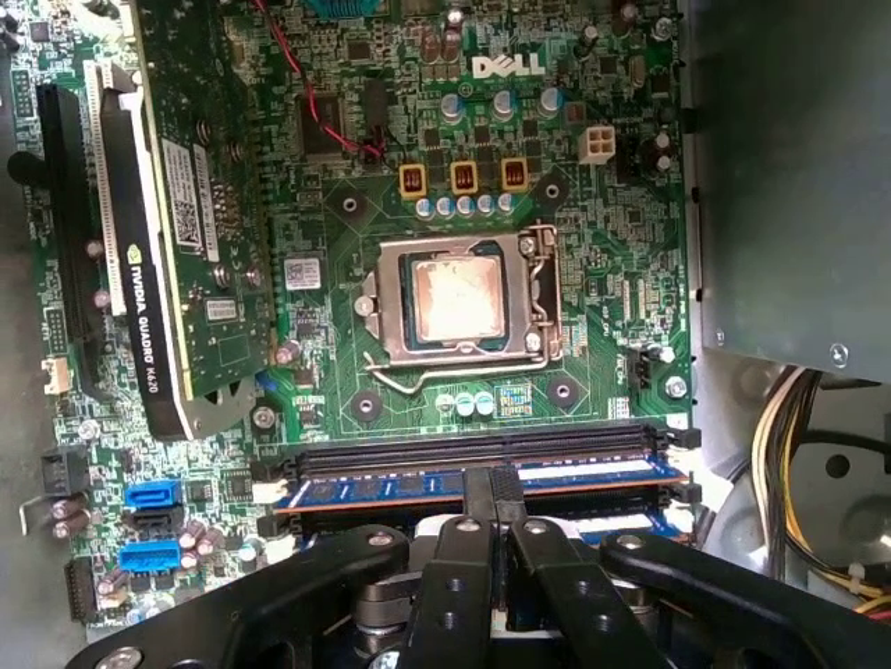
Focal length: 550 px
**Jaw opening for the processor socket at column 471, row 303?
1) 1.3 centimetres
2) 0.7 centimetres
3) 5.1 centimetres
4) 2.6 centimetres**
3

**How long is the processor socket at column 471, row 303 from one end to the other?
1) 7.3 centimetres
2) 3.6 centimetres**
1

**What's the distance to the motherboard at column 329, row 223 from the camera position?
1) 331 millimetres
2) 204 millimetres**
2

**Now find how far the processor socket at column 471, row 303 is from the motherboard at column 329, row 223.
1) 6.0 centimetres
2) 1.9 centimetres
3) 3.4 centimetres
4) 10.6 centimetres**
1

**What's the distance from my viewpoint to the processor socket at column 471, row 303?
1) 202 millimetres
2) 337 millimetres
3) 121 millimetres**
1

